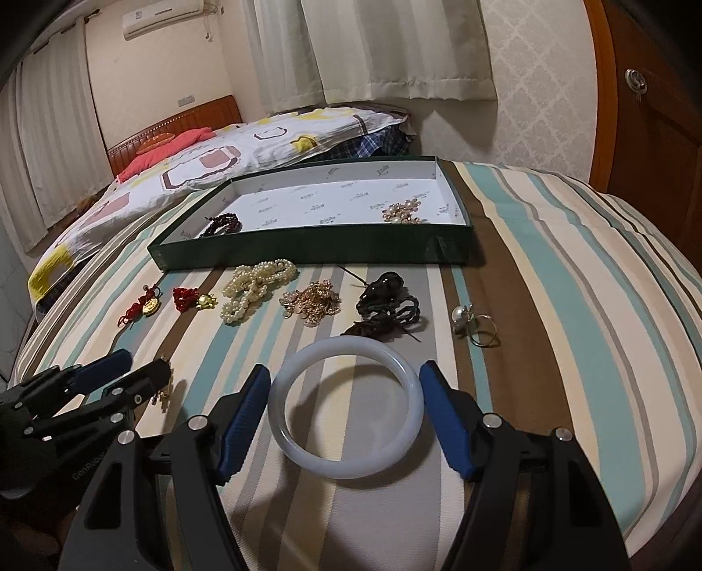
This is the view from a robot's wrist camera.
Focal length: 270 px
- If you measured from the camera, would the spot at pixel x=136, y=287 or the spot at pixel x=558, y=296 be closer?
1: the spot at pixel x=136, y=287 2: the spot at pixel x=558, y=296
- 2
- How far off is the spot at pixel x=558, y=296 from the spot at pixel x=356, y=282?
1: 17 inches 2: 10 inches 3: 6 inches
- 3
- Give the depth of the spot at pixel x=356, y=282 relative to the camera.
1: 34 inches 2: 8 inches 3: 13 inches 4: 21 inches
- 2
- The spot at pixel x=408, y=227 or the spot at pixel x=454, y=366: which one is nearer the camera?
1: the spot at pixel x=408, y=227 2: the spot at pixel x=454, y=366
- 2
